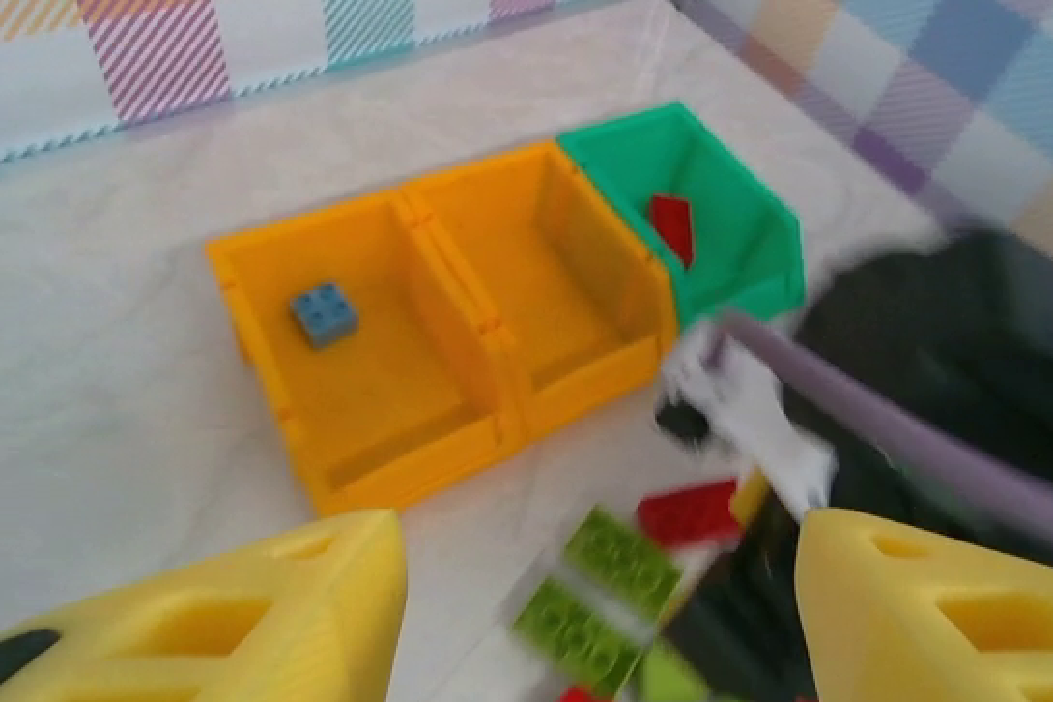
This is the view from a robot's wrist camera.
Along the camera's viewing axis, the small blue brick is 48.3 centimeters out.
Width-wise, the small blue brick comes in at 3.2 centimeters.
